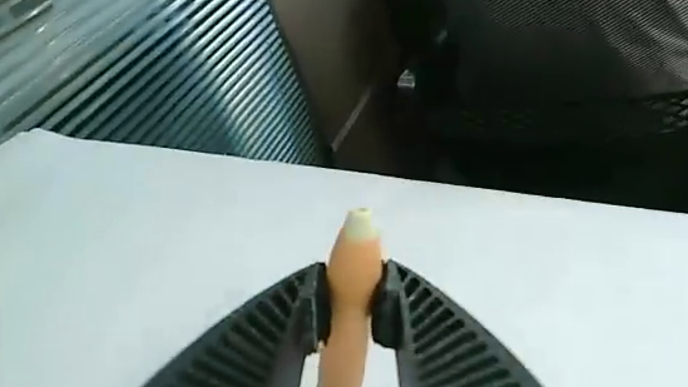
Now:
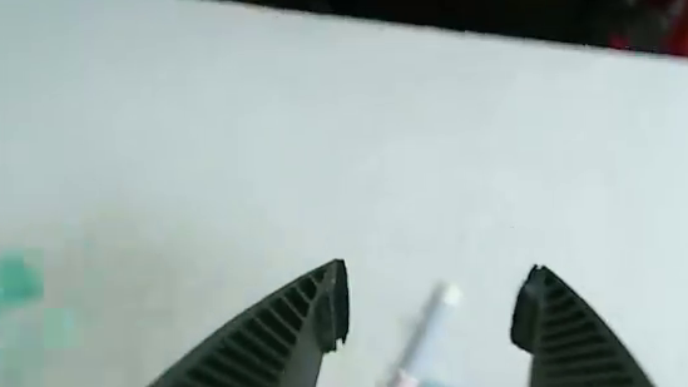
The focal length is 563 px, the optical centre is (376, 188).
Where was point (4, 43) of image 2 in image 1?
[177, 218]
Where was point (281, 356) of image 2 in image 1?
on the gripper
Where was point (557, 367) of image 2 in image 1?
on the gripper
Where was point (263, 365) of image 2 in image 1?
on the gripper
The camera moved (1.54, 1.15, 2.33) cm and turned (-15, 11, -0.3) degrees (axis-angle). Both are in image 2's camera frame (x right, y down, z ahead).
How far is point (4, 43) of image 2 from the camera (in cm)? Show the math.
In image 1: (177, 218)
Lens distortion: small
Without the rotation = (177, 218) rotated by (15, -11, 0.3) degrees = (38, 63)
Parallax in x = 38 - 4 = 34 px
Pixels from centre = 38 - 376 = -338 px
Depth = (focal length · move right - pixels from centre · move ahead) / parallax = (563 · 1.54 - (-338) · 2.33) / 34 = (867.02 - (-787.54)) / 34 = 1654.56 / 34 = 48.7 cm
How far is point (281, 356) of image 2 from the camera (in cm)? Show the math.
In image 1: it moves with the camera, so can't triangulate
Depth ≈ 9.7 cm
